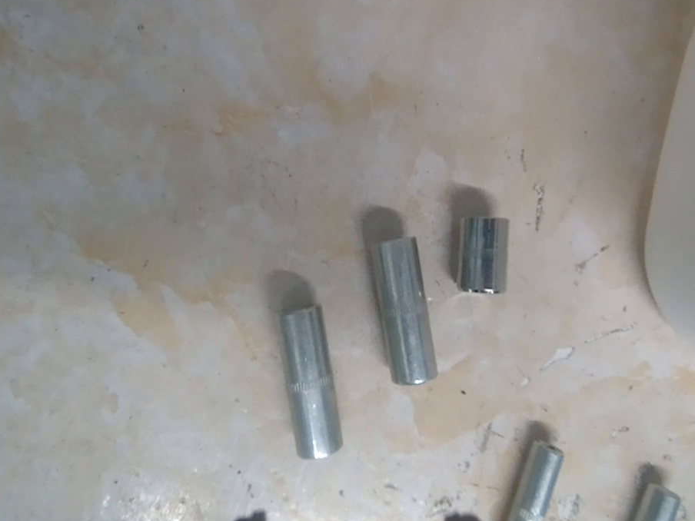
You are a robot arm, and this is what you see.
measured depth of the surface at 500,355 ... 196 mm.
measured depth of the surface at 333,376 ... 182 mm.
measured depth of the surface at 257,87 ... 189 mm.
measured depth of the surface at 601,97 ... 197 mm.
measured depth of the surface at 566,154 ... 196 mm.
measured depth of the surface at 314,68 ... 190 mm.
